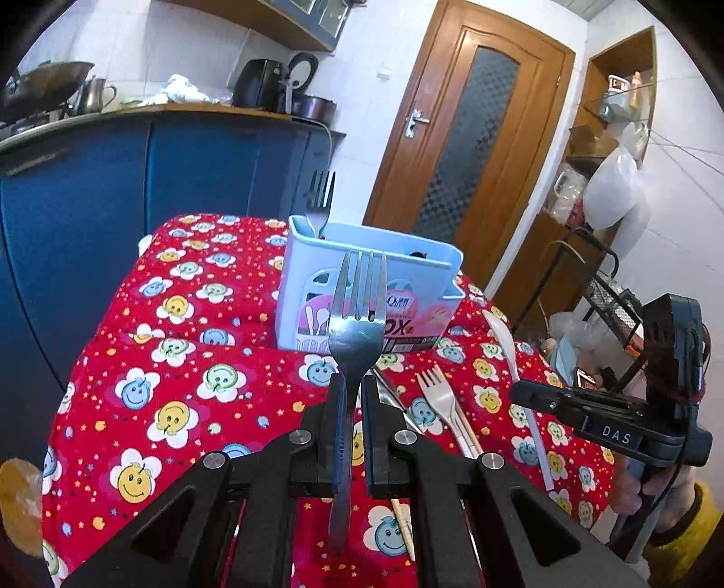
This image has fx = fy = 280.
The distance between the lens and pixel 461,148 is 1274 millimetres.
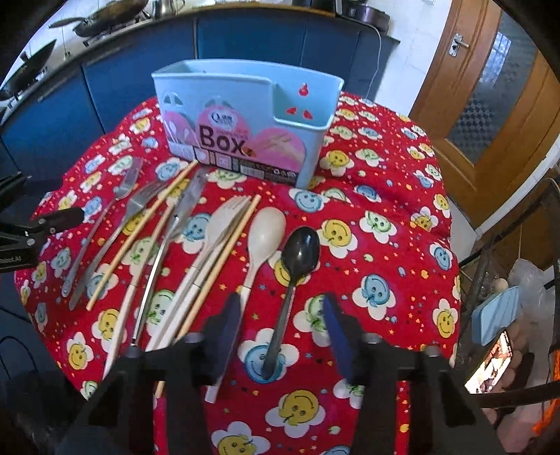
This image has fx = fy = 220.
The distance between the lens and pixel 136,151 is 232 millimetres.
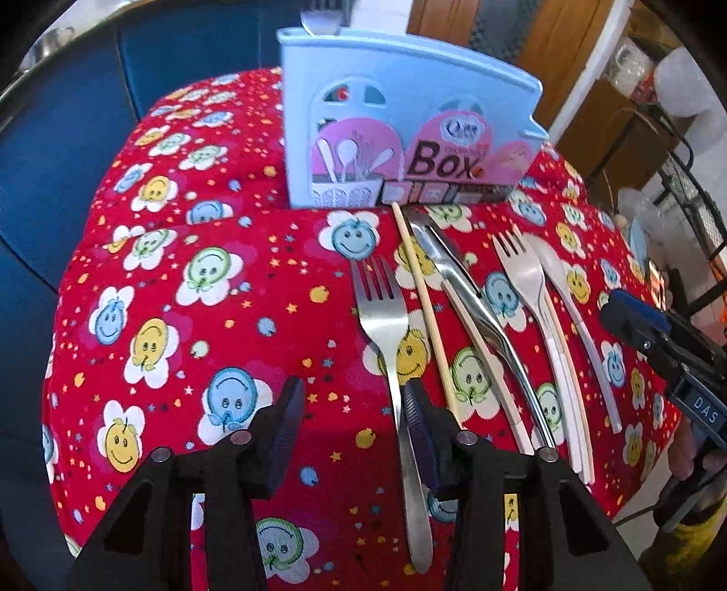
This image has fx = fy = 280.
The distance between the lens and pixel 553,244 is 186 millimetres.
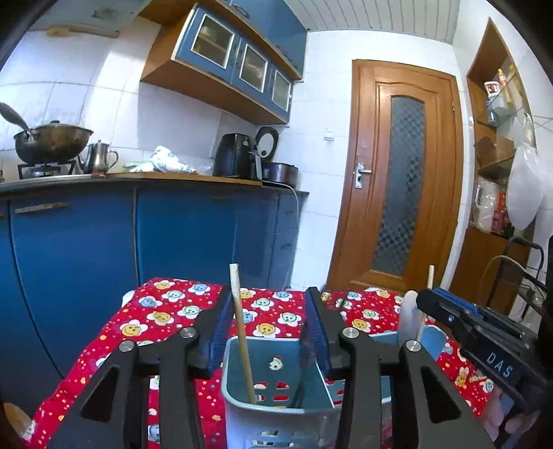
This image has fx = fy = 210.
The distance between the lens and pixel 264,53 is 1028 millimetres.
